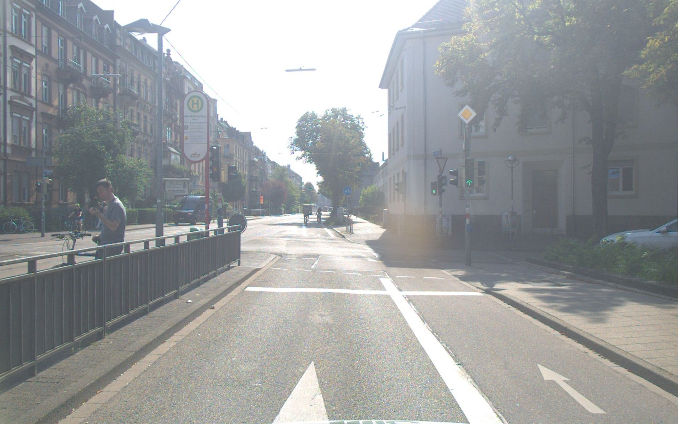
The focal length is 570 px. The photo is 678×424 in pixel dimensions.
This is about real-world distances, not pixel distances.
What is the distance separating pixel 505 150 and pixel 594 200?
6.16 metres

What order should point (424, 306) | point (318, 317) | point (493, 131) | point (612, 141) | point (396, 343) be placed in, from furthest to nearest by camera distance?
point (612, 141)
point (493, 131)
point (424, 306)
point (318, 317)
point (396, 343)

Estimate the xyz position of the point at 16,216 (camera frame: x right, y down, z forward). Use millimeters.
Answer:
(-19198, 419, 33406)

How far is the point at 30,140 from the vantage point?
1622 inches

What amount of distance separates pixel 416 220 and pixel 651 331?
916 inches

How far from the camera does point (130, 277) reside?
22.6 ft

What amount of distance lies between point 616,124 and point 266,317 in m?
19.8

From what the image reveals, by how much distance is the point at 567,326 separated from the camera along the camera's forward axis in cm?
760

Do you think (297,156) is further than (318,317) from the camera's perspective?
Yes

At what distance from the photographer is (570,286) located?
11.6 m

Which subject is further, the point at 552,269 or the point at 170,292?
the point at 552,269

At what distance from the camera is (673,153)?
81.8 feet

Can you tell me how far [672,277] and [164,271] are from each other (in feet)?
28.8

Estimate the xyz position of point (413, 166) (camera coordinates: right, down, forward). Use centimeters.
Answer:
(367, -211, 3032)

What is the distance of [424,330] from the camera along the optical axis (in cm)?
759

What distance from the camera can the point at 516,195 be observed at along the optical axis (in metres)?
28.5

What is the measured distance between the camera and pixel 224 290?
33.5 feet

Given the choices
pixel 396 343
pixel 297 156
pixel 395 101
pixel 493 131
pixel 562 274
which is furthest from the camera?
pixel 297 156

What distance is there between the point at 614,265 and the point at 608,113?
12.4 metres

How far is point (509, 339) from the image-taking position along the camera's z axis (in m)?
7.12

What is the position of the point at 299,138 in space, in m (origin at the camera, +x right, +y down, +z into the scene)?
(-5.40, -7.92, 68.01)

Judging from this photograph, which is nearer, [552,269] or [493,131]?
[552,269]

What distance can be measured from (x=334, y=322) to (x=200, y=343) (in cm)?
201
